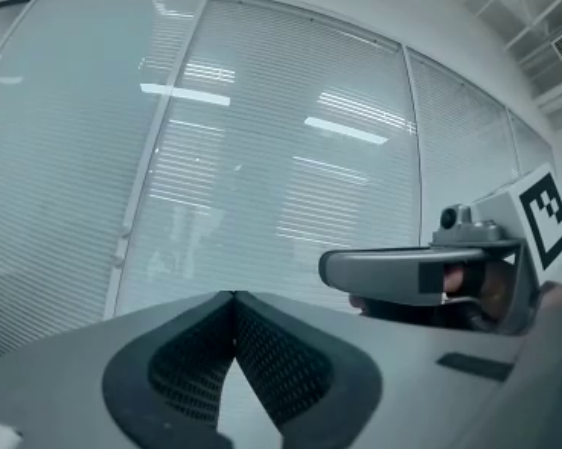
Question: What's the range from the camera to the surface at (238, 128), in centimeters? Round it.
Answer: It's roughly 77 cm from the lens.

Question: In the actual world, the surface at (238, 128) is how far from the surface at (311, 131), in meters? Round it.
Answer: Roughly 0.29 m.

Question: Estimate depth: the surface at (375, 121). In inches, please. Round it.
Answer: Roughly 37 in.

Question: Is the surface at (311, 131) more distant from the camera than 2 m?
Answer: no

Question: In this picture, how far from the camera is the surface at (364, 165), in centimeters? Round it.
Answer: About 91 cm from the camera.

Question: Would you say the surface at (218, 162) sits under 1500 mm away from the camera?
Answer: yes

